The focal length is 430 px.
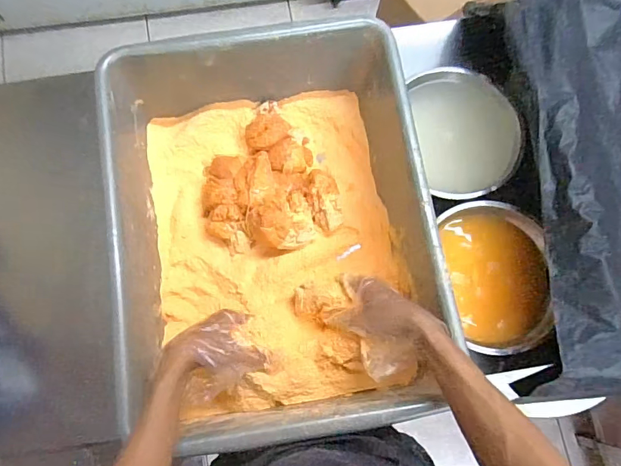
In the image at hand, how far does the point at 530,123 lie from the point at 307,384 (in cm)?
50.9

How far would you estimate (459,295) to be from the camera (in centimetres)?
70.7

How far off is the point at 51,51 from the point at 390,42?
1779mm

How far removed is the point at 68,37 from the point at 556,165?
199.8 cm

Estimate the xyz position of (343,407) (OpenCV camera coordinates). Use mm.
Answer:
(43, 225, 539)

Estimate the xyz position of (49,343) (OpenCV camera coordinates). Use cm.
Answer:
(-47.9, 20.3, 74.7)

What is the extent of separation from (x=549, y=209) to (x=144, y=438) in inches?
23.77

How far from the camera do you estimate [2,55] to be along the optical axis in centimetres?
177.8

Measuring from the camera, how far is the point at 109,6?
5.977ft

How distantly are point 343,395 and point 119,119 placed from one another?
1.708 feet

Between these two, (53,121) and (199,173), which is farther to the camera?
(53,121)

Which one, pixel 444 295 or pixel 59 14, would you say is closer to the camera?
pixel 444 295

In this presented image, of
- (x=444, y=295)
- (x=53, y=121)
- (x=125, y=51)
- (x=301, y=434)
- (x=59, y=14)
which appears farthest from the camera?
(x=59, y=14)

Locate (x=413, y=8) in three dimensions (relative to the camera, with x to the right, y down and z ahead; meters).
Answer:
(0.314, -0.686, 1.421)

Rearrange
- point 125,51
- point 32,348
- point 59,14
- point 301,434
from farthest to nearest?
point 59,14
point 32,348
point 125,51
point 301,434

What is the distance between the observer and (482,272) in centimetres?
70.2

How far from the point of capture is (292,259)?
0.709 meters

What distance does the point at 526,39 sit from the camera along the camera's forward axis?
0.697m

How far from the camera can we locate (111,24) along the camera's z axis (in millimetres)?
1923

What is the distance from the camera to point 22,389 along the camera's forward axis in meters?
0.678

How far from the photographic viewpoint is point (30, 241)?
823 millimetres

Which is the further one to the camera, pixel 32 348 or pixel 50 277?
pixel 50 277

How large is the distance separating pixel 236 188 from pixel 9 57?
5.514 ft
